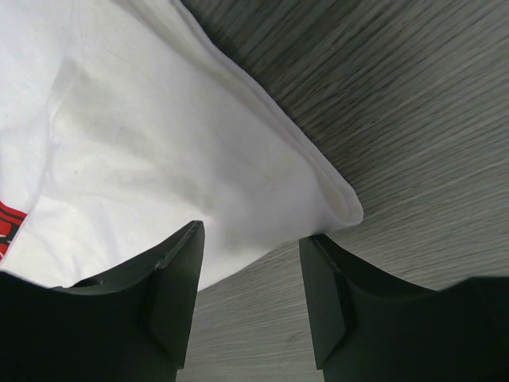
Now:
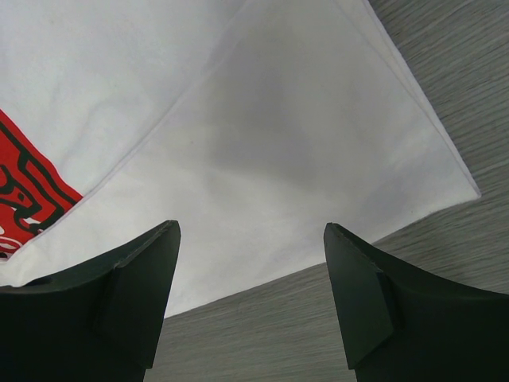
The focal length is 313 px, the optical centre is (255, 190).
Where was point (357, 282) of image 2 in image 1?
on the gripper
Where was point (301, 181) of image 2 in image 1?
hidden
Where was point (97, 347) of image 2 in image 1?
on the gripper
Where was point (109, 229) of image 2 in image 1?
hidden
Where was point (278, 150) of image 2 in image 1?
hidden
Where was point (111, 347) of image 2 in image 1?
on the gripper
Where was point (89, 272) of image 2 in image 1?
on the gripper
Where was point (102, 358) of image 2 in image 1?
on the gripper
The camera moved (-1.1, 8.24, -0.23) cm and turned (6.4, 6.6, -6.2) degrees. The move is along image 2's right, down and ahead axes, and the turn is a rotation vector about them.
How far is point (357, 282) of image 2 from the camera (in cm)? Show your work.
In image 1: it moves with the camera, so can't triangulate
Depth: about 10.3 cm
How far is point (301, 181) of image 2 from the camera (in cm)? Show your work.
In image 1: hidden, so can't triangulate
Depth: about 17.0 cm
